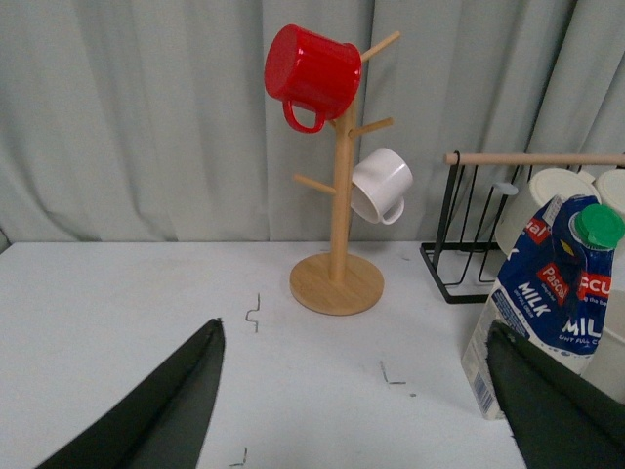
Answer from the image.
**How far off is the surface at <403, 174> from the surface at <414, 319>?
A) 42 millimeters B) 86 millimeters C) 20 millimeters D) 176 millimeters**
D) 176 millimeters

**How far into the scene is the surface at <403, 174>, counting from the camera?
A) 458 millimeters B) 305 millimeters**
A) 458 millimeters

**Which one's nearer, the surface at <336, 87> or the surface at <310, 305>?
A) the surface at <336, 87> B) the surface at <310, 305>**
A) the surface at <336, 87>

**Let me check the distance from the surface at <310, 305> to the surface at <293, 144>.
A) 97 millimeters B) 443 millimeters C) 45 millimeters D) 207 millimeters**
D) 207 millimeters

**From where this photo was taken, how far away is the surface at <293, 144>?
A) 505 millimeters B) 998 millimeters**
A) 505 millimeters

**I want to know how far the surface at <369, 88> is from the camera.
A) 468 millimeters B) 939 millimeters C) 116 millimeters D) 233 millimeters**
A) 468 millimeters

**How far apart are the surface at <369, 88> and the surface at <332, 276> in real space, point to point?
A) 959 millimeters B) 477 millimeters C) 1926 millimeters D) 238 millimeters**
D) 238 millimeters

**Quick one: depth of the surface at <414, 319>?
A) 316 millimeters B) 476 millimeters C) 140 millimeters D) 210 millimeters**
B) 476 millimeters

